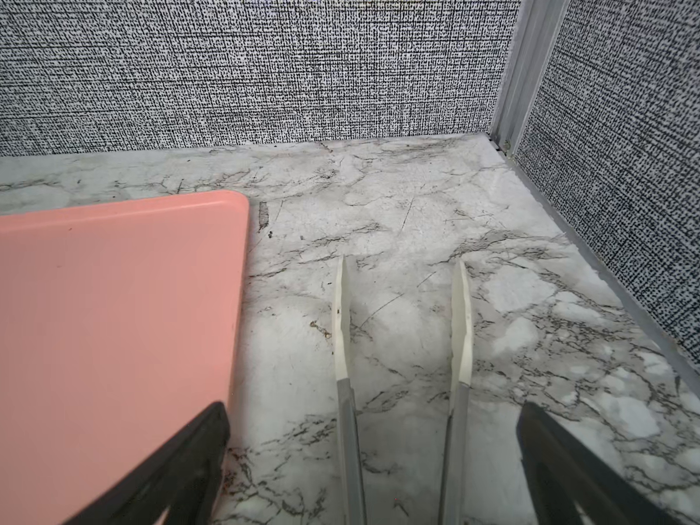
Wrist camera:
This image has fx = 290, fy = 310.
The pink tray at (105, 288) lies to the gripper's left.
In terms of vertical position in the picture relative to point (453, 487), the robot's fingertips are further up.
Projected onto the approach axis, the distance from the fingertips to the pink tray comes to 130 mm.
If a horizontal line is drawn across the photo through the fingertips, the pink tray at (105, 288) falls above it.
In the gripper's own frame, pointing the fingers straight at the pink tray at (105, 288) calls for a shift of 204 mm to the left and 37 mm down.
